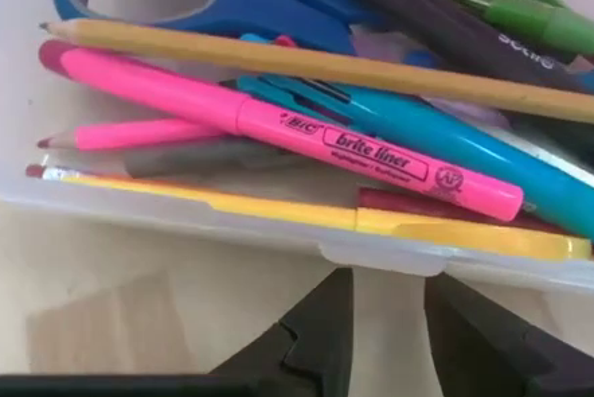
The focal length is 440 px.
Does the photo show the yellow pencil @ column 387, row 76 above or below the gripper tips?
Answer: Above
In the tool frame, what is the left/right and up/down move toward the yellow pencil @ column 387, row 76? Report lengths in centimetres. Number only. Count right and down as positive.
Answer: [-0.2, -4.9]
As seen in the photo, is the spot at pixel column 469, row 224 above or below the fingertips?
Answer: Above
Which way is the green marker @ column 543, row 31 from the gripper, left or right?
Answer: right
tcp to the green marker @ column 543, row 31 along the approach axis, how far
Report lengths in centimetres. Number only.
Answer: 3.0
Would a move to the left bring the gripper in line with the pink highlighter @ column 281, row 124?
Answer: Yes
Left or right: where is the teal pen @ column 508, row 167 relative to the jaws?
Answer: right
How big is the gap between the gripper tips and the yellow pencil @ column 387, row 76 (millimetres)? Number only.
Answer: 50
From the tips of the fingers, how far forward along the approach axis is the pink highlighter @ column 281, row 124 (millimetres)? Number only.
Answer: 6
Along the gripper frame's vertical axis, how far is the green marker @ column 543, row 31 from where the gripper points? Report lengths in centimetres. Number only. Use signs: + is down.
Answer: -6.0
